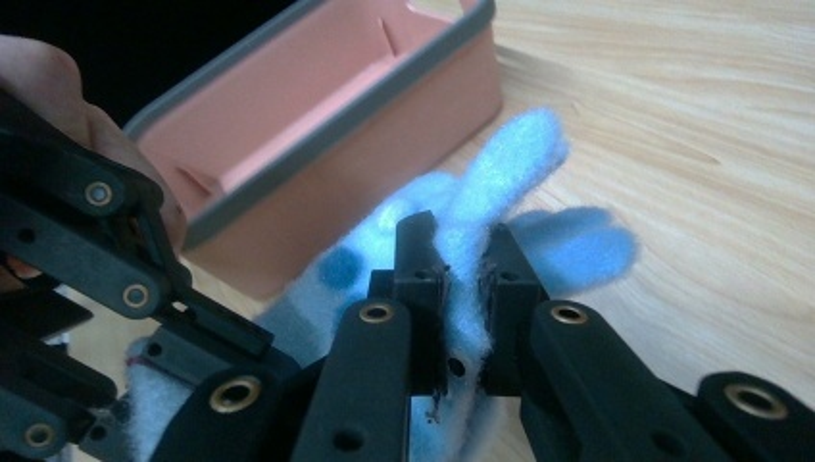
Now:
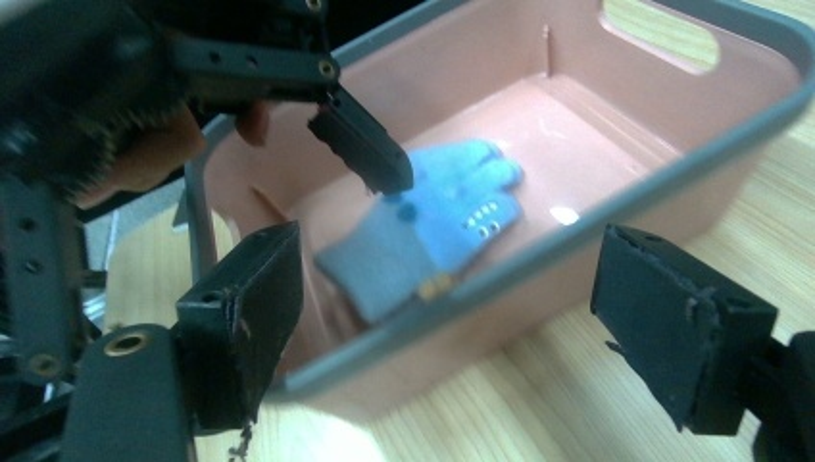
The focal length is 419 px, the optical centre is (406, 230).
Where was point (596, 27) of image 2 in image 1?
[407, 11]
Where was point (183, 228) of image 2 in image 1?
hidden
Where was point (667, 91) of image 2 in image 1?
hidden
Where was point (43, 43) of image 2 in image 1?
moved
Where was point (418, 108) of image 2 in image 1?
[299, 93]
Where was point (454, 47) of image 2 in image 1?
[315, 43]
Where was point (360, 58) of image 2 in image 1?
[244, 58]
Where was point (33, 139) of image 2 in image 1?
moved
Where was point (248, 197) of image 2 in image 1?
[176, 174]
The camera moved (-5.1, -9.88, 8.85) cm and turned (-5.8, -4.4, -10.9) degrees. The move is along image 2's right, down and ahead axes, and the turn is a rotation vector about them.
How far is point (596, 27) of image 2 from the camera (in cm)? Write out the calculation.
In image 1: (407, 11)
Lens distortion: small
Without the rotation = (407, 11) rotated by (5.8, 4.4, 10.9) degrees = (489, -40)
Shift in x = 489 − 596 = -107 px
Pixels from centre = 489 − 406 = 83 px
Depth = (focal length × move right − pixels from centre × move ahead) / shift = (419 × (-5.1) − 83 × 8.85) / (-107) = (-2136.9 − 734.55) / (-107) = -2871.45 / (-107) = 26.8 cm
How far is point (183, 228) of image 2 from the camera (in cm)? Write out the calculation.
In image 1: hidden, so can't triangulate
Estimated depth ≈ 35.7 cm
